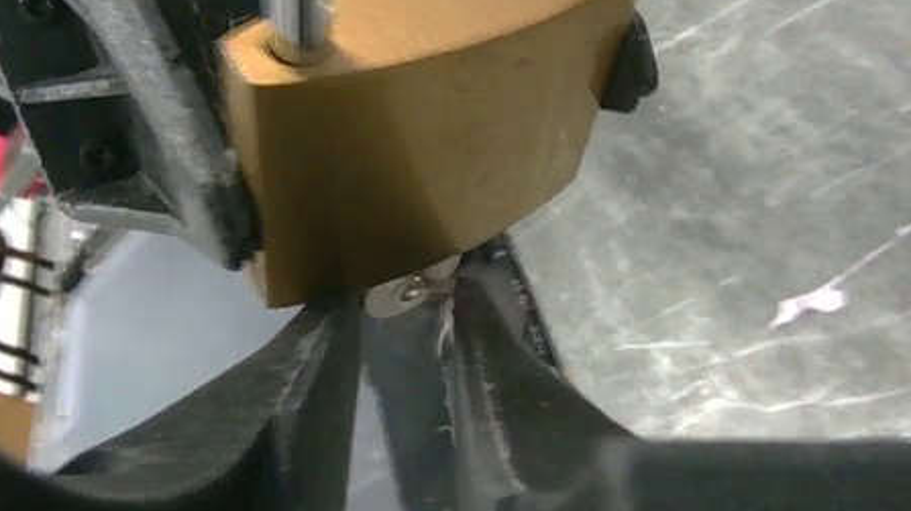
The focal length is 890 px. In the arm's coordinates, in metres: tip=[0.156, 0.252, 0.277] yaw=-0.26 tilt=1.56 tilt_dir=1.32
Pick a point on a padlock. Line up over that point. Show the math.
Padlock: at (418, 76)
Spot straight below the gripper: (403, 294)
Offset right in the picture ≈ 0.041 m
Offset up in the picture ≈ -0.005 m (measured parallel to the ground, though from here the point appears above the landing spot)
Picture right, in the arm's axes = (cos(yaw), sin(yaw)) = (cos(-0.26), sin(-0.26)) = (0.966, -0.257)
Picture up, in the arm's axes = (-sin(yaw), cos(yaw)) = (0.257, 0.966)
Move = offset right · picture right + offset up · picture up = 0.041 · (0.966, -0.257) + (-0.005) · (0.257, 0.966) = (0.038, -0.015) m
Target = tip + move = (0.156, 0.252) + (0.038, -0.015) = (0.194, 0.237) m
Distance to move = √(0.038² + (-0.015)²) = 0.041 m
Already lined up (within 0.02 m)? 0.041 ≥ 0.02, so no
